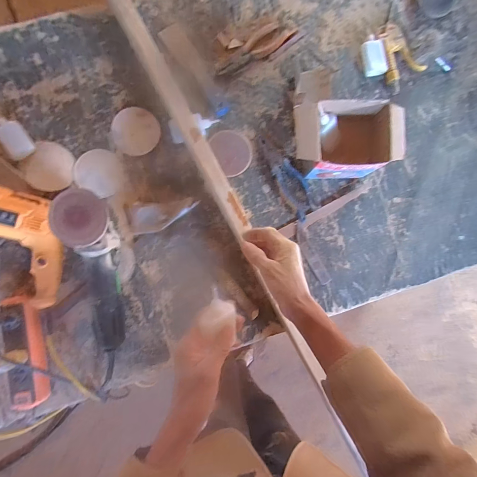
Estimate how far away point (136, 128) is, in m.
0.562
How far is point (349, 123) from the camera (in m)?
0.480
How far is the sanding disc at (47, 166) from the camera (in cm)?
54.5
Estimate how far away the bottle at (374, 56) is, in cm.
58.2
